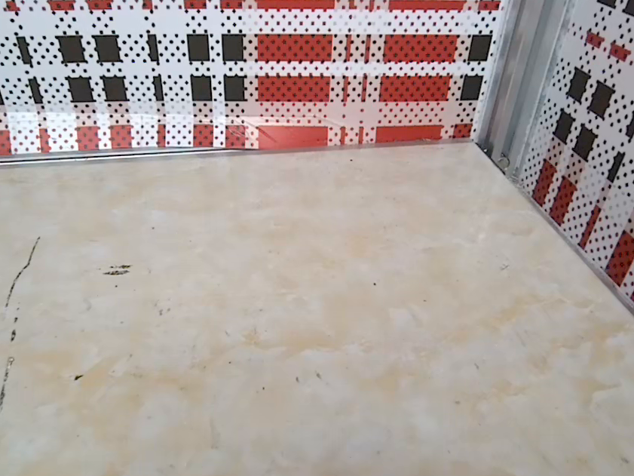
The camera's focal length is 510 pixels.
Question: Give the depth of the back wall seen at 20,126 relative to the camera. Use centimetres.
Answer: roughly 45.8 centimetres

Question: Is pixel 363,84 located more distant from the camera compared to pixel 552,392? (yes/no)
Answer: yes

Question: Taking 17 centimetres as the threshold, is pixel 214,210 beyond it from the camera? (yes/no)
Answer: yes

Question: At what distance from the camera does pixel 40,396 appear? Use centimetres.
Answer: roughly 23.3 centimetres

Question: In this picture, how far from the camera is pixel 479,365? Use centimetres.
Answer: roughly 26.8 centimetres

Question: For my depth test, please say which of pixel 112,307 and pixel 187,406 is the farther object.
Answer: pixel 112,307

